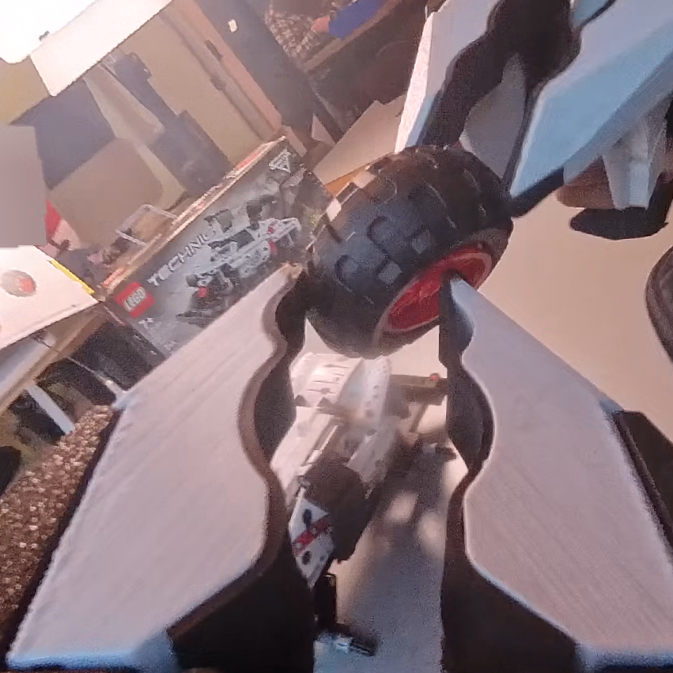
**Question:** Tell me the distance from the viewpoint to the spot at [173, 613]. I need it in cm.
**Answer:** The spot at [173, 613] sits about 6.8 cm away.

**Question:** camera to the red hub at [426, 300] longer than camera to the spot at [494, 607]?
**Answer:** yes

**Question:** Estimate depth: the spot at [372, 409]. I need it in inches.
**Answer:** Close to 12.6 in.

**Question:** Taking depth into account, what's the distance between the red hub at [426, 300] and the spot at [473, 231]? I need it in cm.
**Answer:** Roughly 1.8 cm.

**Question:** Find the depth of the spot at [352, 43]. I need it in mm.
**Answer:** It's about 3121 mm away.

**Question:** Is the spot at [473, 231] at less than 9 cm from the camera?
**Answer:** no

